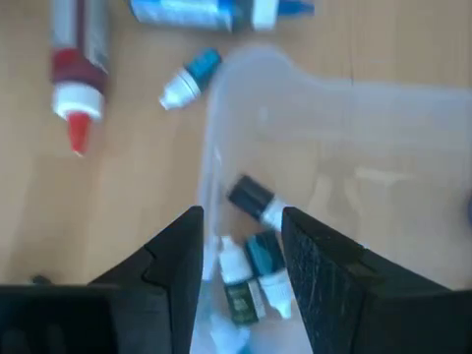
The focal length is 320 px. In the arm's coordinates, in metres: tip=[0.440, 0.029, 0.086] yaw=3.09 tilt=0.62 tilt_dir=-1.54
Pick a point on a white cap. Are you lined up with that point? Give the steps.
White cap: at (237, 273)
Going straight down, the gripper lands at: (238, 243)
Gap right in the image ≈ -0.001 m
Gap up in the image ≈ -0.017 m
Image right, in the arm's axes = (cos(yaw), sin(yaw)) = (cos(3.09), sin(3.09)) = (-0.999, 0.052)
Image up, in the arm's axes = (-sin(yaw), cos(yaw)) = (-0.052, -0.999)
Move = gap right × image right + gap up × image up = -0.001 × (-0.999, 0.052) + (-0.017) × (-0.052, -0.999) = (0.002, 0.017) m
Target = tip + move = (0.440, 0.029) + (0.002, 0.017) = (0.442, 0.046) m
Length of the move = √(0.002² + 0.017²) = 0.017 m
Lined up (within 0.02 m)? 0.017 < 0.02, so yes
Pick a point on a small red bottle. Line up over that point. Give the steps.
Small red bottle: at (78, 15)
Going straight down, the gripper lands at: (238, 243)
Gap right in the image ≈ -0.096 m
Gap up in the image ≈ 0.135 m
Image right, in the arm's axes = (cos(yaw), sin(yaw)) = (cos(3.09), sin(3.09)) = (-0.999, 0.052)
Image up, in the arm's axes = (-sin(yaw), cos(yaw)) = (-0.052, -0.999)
Move = gap right × image right + gap up × image up = -0.096 × (-0.999, 0.052) + 0.135 × (-0.052, -0.999) = (0.089, -0.140) m
Target = tip + move = (0.440, 0.029) + (0.089, -0.140) = (0.529, -0.111) m
Length of the move = √(0.089² + (-0.140)²) = 0.166 m
Lined up before moving (within 0.02 m)? 0.166 ≥ 0.02, so no
